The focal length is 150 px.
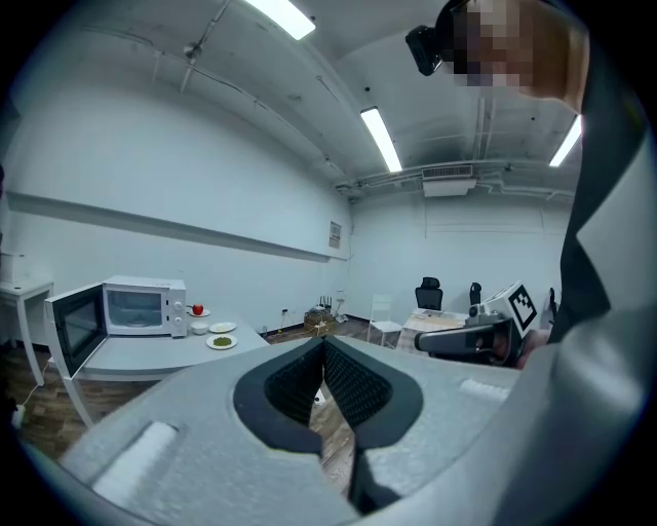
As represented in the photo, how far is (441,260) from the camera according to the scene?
271.3 centimetres

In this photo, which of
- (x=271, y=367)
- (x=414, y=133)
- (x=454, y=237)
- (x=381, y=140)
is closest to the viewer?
(x=271, y=367)

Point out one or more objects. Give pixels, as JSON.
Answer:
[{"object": "microwave", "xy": [144, 307]}]

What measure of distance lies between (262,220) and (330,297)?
221.7cm

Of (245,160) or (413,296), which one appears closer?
(245,160)

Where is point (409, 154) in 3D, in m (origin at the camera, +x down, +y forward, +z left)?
(-1.948, 2.335, -1.537)

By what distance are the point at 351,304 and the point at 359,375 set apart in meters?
3.856

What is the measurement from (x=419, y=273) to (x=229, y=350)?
11.029 feet

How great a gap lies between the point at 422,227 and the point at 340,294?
243.4 centimetres

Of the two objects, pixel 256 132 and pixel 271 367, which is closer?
pixel 271 367

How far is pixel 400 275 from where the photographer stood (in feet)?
10.361

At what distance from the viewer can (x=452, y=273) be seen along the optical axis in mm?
2567

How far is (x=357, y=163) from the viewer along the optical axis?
2850mm

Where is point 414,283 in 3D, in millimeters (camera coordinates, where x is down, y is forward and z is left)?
(474, 2976, -1853)

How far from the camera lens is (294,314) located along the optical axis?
8.962ft

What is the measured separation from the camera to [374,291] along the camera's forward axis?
3.447 meters

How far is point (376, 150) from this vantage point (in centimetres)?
240.4

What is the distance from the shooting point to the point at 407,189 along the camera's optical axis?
127.15 inches
